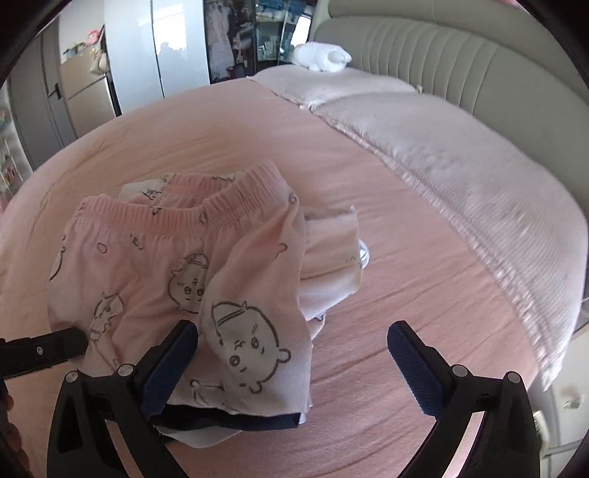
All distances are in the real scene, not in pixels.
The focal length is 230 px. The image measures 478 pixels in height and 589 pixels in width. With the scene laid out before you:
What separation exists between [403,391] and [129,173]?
51.1cm

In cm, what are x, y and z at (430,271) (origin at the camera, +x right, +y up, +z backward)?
(13.7, -1.6, -20.1)

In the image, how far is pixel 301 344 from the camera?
8.6 cm

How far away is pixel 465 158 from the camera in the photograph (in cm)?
26.8

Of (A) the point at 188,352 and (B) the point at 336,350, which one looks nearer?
(A) the point at 188,352

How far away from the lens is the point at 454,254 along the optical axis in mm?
213

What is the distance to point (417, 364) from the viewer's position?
74 mm

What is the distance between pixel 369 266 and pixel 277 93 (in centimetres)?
66.9

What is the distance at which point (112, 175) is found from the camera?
1.090ft

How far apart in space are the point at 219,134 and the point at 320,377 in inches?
17.59

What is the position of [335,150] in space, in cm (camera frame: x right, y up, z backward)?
(6.6, 17.2, -34.3)

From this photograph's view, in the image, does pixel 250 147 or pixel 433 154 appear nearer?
pixel 433 154

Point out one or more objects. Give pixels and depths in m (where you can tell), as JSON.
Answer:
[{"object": "grey-green ribbed headboard", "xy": [423, 48]}, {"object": "white plush toy", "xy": [322, 55]}, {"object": "pale quilted pillow", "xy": [460, 177], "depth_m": 0.249}]

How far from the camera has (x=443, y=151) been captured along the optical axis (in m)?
0.28

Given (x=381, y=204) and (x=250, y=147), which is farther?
(x=250, y=147)

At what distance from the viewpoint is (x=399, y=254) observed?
8.43 inches

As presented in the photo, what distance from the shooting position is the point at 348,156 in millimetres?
331

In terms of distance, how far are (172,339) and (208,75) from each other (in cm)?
193.7
